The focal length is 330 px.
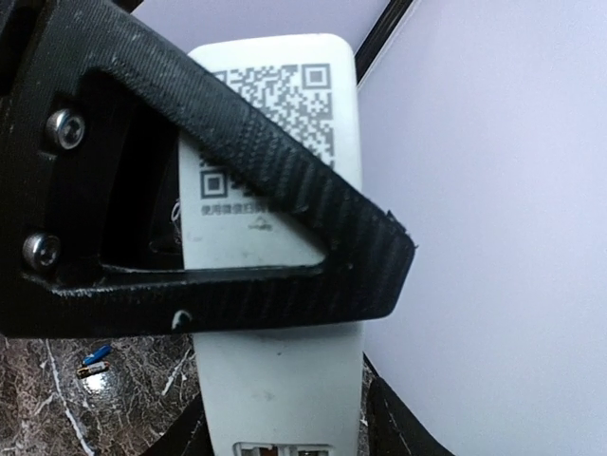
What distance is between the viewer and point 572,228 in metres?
0.360

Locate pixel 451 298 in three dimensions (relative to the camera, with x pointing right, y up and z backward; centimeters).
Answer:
(26.8, -11.9, -50.2)

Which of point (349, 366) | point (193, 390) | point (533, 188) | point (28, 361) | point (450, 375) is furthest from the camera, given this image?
point (450, 375)

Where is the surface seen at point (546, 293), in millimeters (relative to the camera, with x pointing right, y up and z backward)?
(382, -97, -384)

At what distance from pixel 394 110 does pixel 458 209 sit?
24.1cm

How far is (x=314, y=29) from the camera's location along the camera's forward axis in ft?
1.803

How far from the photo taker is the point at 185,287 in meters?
0.048

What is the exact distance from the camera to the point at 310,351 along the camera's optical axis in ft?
0.199

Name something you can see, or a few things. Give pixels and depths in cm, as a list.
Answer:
- raised remote control (276,381): 6.1 cm

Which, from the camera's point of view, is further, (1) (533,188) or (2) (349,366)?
(1) (533,188)

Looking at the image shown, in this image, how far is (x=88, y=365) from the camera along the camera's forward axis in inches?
12.69

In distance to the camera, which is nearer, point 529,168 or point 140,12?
point 140,12

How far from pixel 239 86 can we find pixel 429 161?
0.561 m

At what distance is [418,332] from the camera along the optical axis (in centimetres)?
54.1

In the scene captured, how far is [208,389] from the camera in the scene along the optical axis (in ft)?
0.207

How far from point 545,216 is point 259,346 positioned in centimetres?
51.2

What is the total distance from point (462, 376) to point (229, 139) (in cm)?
58.1

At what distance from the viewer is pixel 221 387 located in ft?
0.205
